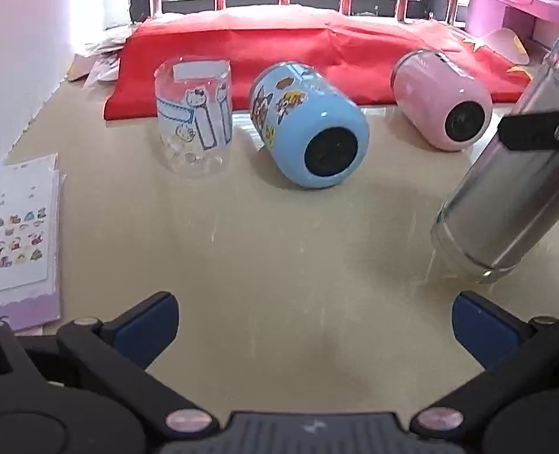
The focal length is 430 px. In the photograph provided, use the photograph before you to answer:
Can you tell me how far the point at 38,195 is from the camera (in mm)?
350

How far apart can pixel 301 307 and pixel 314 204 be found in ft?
0.351

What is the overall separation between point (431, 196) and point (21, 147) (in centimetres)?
44.4

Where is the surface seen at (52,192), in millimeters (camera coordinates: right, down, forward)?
(-207, -27, 354)

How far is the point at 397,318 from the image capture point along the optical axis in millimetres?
259

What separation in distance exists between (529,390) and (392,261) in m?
0.231

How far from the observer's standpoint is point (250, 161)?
0.399 meters

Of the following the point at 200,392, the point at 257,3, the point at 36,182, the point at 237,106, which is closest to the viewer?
the point at 200,392

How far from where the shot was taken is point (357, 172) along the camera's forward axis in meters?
0.384

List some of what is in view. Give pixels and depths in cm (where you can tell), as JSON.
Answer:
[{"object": "steel cup", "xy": [519, 173], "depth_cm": 19.5}, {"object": "blue cup", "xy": [309, 124], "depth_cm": 31.8}, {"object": "beige table", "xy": [260, 253], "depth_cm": 30.7}, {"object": "clear cartoon glass", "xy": [193, 115]}, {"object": "red cloth", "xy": [294, 52]}, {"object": "pink cup", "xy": [445, 105], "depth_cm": 37.5}]

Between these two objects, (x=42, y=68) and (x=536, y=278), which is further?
(x=42, y=68)

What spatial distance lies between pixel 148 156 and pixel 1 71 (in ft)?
0.704

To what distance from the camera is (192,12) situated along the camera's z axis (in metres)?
0.804

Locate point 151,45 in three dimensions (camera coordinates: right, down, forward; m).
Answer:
(-0.189, -0.257, 0.567)

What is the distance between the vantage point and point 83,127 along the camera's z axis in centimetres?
46.2

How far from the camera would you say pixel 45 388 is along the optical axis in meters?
0.066

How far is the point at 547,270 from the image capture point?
0.928 feet

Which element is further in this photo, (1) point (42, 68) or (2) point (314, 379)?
(1) point (42, 68)
